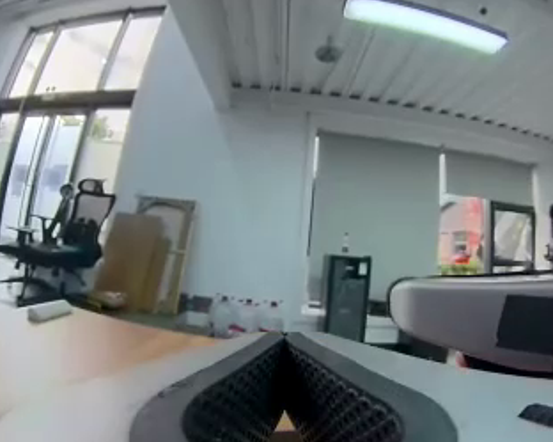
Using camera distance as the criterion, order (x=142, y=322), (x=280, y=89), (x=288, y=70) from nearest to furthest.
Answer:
1. (x=142, y=322)
2. (x=288, y=70)
3. (x=280, y=89)

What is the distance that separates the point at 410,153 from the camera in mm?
3100

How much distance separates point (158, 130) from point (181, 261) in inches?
62.82

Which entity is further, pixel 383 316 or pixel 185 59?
pixel 185 59

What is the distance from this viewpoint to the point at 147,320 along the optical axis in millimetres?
2273

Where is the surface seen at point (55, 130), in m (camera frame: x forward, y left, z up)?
(3.297, 3.396, 1.339)

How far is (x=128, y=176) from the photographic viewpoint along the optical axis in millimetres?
2888

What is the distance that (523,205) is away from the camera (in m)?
3.064

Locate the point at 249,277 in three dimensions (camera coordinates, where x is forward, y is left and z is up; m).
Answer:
(2.761, 0.284, -0.593)

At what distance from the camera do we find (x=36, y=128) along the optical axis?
330.1 centimetres

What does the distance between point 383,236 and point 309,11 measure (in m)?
2.428

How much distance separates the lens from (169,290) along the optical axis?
2.535 meters

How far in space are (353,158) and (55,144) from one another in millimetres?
4272

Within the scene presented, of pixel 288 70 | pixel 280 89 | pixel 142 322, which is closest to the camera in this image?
pixel 142 322

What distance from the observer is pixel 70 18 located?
3.490m

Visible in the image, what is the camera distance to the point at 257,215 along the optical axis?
2873 mm

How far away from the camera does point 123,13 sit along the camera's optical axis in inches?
137.37

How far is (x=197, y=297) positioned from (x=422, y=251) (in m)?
2.623

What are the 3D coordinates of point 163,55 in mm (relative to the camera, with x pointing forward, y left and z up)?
(3059, 1516, 2192)

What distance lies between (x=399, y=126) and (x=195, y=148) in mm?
2467

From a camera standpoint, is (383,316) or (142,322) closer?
(142,322)

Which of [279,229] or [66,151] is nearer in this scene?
[279,229]

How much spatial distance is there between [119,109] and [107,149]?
0.630 m
